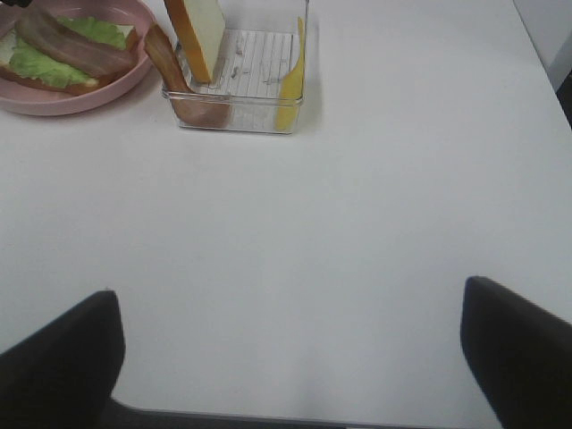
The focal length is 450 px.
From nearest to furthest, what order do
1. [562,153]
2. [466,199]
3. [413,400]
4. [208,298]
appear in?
[413,400] < [208,298] < [466,199] < [562,153]

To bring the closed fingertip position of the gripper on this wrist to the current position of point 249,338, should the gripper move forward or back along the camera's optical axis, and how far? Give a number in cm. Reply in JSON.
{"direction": "forward", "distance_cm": 20.9}

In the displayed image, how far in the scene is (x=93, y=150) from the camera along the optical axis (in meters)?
0.43

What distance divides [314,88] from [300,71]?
0.06 m

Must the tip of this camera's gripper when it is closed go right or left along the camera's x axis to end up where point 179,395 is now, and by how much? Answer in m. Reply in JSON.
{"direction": "left", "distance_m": 0.073}

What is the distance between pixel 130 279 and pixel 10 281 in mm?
92

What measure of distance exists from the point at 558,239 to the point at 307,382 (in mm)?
249

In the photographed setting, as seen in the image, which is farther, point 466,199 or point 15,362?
point 466,199

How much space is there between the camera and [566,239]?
388 millimetres

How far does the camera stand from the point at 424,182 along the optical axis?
16.52 inches

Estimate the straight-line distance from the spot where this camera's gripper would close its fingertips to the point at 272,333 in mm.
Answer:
223

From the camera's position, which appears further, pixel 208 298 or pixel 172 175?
pixel 172 175

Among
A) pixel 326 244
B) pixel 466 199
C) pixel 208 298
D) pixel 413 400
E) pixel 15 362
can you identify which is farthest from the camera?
pixel 466 199

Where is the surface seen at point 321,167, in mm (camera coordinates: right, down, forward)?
(34, -30, 427)

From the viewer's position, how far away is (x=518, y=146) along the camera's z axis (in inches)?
17.74

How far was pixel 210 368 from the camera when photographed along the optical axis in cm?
31.7

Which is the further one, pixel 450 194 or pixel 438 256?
pixel 450 194

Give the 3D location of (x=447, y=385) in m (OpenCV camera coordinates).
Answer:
(0.112, 0.130, 0.315)

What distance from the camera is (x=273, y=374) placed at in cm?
31.5

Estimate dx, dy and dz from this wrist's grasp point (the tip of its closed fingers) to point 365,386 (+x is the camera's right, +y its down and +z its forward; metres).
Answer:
(0.055, 0.099, 0.192)

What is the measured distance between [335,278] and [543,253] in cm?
17.8

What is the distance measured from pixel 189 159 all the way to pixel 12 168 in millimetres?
160

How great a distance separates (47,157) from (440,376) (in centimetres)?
38.6

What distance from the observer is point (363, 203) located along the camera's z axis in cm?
40.4

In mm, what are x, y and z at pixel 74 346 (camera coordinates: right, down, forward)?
(-45, 31, 95)

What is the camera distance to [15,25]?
18.67 inches

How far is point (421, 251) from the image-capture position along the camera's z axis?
1.234 ft
